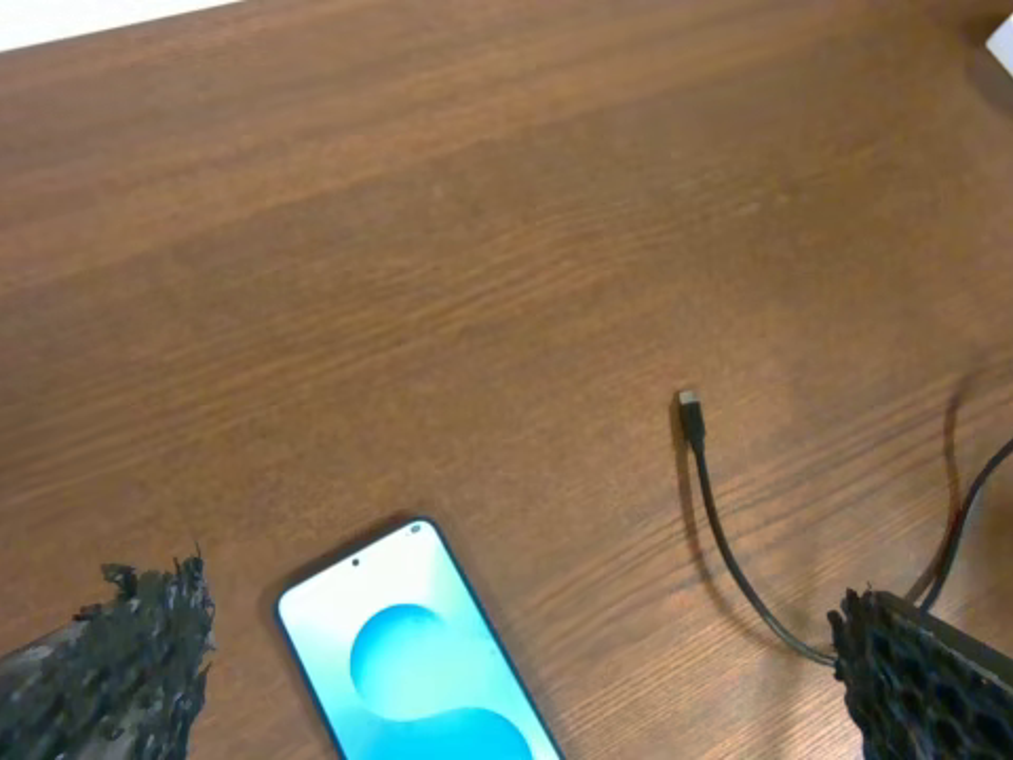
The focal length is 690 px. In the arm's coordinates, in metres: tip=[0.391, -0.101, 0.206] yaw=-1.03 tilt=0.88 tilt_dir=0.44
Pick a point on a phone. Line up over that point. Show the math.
Phone: pixel (421, 695)
Spot straight below the gripper: (469, 660)
Gap right in the image: about -0.019 m
Gap up in the image: about -0.013 m
Image right, in the arm's axes = (cos(yaw), sin(yaw)) = (cos(-1.03), sin(-1.03)) = (0.515, -0.857)
Image up, in the arm's axes = (-sin(yaw), cos(yaw)) = (0.857, 0.515)
Move = gap right * image right + gap up * image up = -0.019 * (0.515, -0.857) + (-0.013) * (0.857, 0.515) = (-0.021, 0.010) m
Target = tip + move = (0.391, -0.101) + (-0.021, 0.010) = (0.370, -0.091) m
Length of the move = sqrt((-0.021)^2 + 0.010^2) = 0.023 m
Lined up before moving (within 0.02 m)? 0.023 >= 0.02, so no
